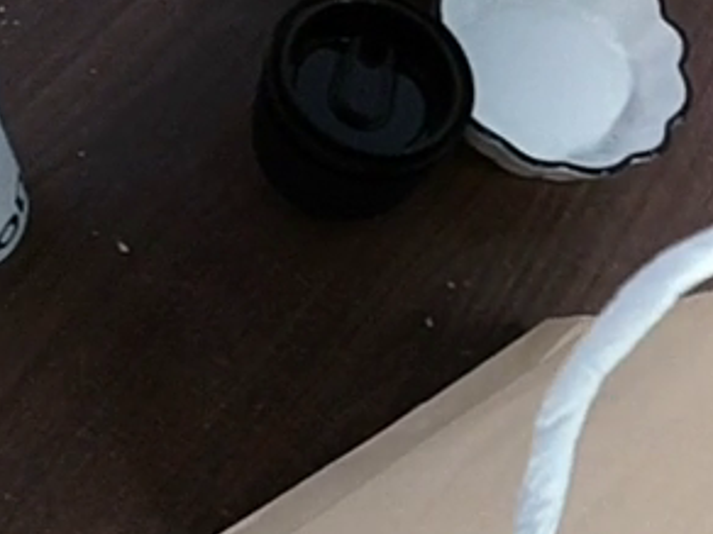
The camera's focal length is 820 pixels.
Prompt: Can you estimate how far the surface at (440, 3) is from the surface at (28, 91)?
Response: The real-world distance between the surface at (28, 91) and the surface at (440, 3) is approximately 21.7 centimeters.

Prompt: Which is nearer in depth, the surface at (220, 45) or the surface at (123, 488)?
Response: When the surface at (220, 45) and the surface at (123, 488) are compared by distance to the camera, the closer is the surface at (123, 488).

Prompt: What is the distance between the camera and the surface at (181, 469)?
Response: The surface at (181, 469) is at a depth of 36.5 centimeters.

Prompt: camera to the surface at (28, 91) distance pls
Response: Relative to the camera, the surface at (28, 91) sits at a depth of 40.0 centimeters.

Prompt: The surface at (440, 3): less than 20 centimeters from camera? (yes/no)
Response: No.

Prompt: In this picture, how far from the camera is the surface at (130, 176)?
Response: The surface at (130, 176) has a depth from the camera of 39.5 centimeters.

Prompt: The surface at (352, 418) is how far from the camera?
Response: The picture puts the surface at (352, 418) at a depth of 37.8 centimeters.

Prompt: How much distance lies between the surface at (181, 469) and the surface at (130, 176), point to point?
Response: The surface at (181, 469) and the surface at (130, 176) are 14.1 centimeters apart.

